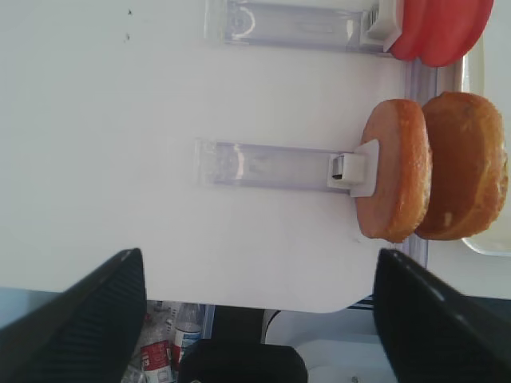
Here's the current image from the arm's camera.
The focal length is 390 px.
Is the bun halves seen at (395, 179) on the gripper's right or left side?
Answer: Right
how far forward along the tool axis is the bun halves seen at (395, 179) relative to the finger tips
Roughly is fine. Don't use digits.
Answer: Ten centimetres
